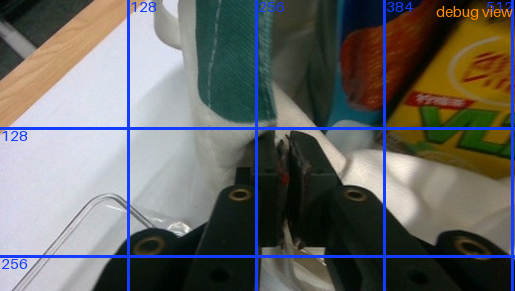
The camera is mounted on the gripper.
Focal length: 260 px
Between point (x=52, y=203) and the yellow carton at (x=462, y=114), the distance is 269 millimeters.
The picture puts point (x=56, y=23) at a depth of 1220 millimeters.
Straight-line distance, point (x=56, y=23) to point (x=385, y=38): 1581 millimeters.
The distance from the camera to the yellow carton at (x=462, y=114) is 117 millimeters.
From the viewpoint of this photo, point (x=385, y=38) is 106 millimeters away.
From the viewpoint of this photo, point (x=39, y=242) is 191 millimeters away.
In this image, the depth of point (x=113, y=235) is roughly 186 millimeters.
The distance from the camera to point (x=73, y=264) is 182 millimeters.
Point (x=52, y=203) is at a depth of 201 millimeters.
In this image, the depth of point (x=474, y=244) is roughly 58 millimeters.
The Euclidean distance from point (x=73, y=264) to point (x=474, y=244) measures 224 millimeters.
